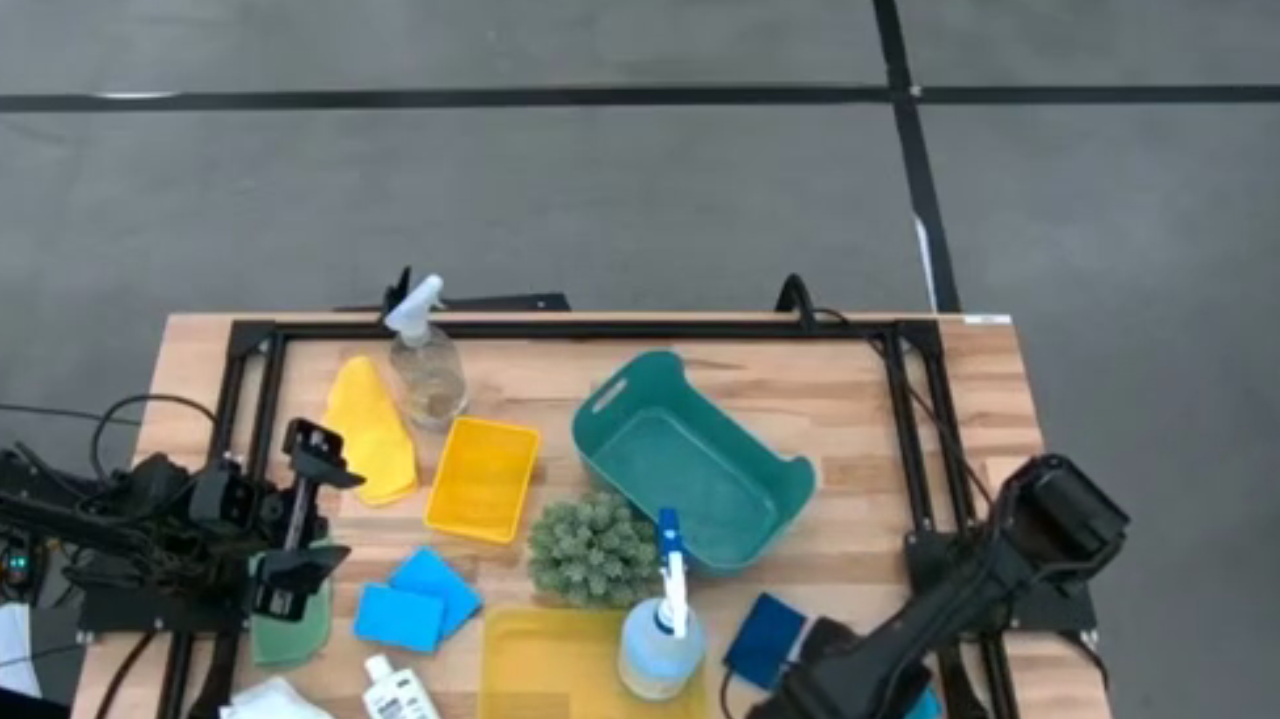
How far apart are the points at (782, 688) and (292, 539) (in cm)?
44.9
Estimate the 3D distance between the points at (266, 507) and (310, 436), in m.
0.078
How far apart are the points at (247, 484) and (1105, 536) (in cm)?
70.8
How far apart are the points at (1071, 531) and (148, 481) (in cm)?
77.0
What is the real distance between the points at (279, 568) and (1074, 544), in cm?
64.6
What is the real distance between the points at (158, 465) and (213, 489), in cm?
7.5
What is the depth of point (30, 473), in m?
0.771
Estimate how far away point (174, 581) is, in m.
0.904
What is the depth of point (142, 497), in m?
0.730
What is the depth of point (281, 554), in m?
0.717
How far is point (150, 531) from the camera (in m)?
0.813
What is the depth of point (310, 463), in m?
0.745
